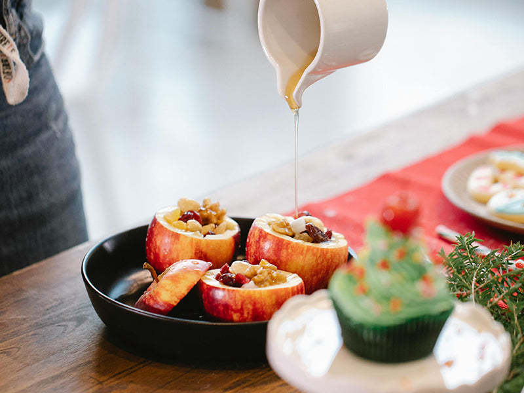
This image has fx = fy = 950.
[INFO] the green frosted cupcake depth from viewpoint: 55.8 centimetres
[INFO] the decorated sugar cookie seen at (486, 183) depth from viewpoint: 107.6 centimetres
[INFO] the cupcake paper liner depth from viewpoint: 56.7 centimetres
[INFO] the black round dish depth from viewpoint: 71.4 centimetres
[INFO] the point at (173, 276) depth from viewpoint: 73.6 centimetres
